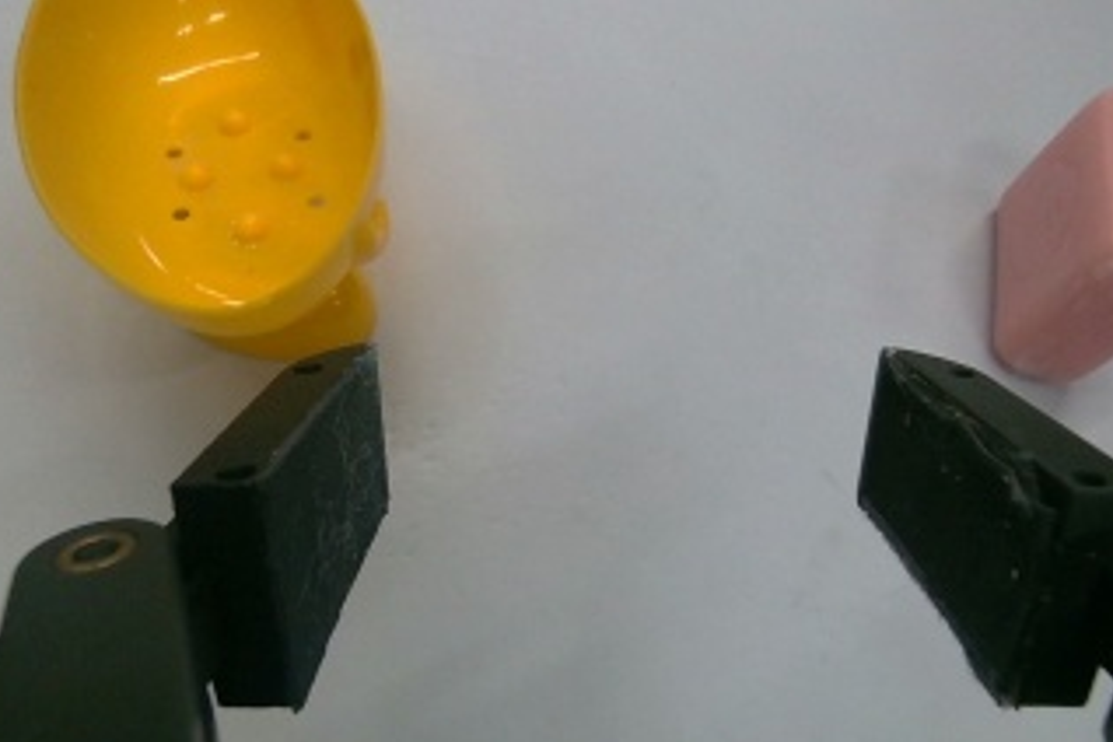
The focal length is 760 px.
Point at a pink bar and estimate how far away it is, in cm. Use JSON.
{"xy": [1100, 218], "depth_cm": 19.9}
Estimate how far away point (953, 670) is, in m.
0.182
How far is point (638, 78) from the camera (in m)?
0.266
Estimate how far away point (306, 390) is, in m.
0.094
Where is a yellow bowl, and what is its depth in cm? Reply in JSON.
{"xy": [197, 99], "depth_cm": 19.7}
